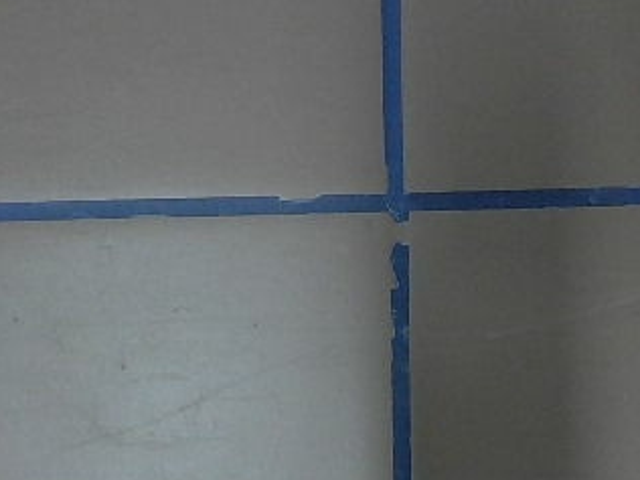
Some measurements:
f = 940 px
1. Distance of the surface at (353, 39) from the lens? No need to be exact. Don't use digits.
four hundred ninety-five millimetres
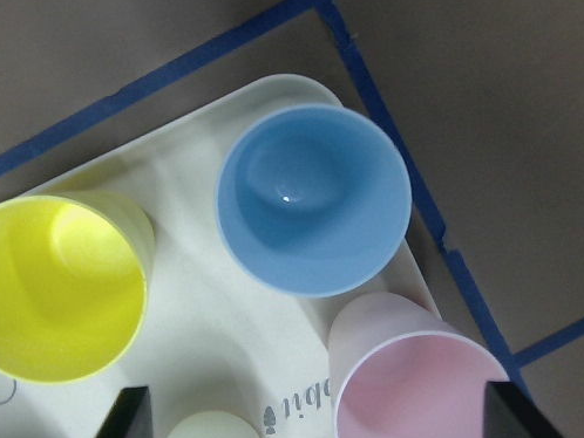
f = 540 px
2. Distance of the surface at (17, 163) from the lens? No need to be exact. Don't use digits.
two hundred sixty-eight millimetres
